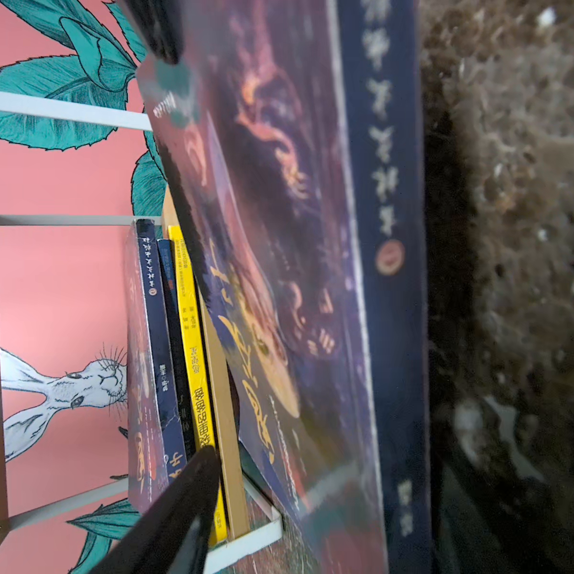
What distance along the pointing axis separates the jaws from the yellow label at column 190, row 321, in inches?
5.0 inches in the pointing direction.

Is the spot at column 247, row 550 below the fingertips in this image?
Yes.

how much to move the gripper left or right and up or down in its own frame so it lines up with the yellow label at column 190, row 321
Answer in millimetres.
Go 92 millimetres left and 40 millimetres down.

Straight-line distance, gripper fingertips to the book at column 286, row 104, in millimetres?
Around 88 millimetres, I'd say.

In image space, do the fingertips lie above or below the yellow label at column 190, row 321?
The fingertips appear below the yellow label at column 190, row 321 in the camera image.

